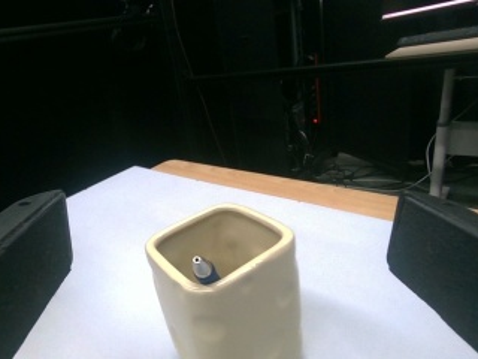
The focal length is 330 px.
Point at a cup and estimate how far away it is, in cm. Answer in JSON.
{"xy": [233, 317], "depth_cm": 17.9}
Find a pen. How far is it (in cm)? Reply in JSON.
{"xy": [205, 271], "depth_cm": 16.7}
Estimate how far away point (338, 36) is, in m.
1.837
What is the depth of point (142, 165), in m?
1.540
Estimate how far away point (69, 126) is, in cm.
126.8
